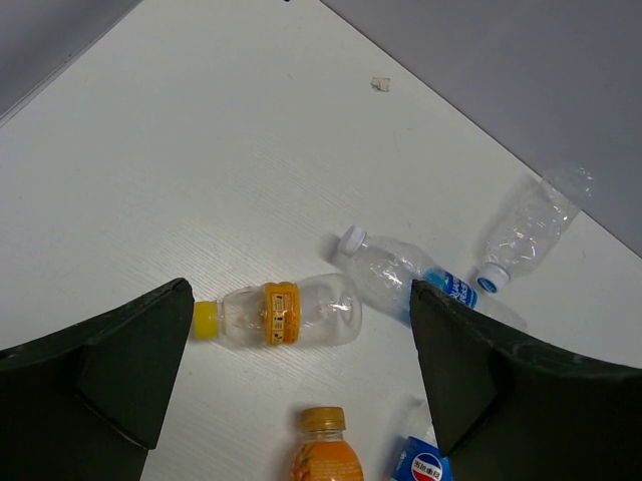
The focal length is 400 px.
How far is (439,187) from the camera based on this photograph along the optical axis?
49.6 cm

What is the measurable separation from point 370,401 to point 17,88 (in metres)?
0.449

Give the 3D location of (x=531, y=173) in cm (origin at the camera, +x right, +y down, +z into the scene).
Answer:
(31.2, -10.1, 56.0)

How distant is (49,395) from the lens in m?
0.071

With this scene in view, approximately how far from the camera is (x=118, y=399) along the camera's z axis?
0.095 m

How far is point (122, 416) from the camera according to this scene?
0.318 ft

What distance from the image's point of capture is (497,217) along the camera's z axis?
0.517 m

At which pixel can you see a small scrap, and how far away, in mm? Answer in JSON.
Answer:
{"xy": [380, 84], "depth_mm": 503}

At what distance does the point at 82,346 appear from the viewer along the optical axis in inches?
3.26

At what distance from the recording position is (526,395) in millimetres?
67

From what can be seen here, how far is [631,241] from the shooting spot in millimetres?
587

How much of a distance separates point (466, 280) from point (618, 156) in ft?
0.820

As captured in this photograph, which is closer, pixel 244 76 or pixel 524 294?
pixel 244 76

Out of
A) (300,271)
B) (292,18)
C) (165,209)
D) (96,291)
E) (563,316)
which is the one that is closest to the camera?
(96,291)

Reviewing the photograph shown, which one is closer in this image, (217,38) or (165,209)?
(165,209)

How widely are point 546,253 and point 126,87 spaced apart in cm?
51.3

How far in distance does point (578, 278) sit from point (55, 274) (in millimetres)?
626

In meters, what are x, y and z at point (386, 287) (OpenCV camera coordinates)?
(0.073, 0.043, 0.392)
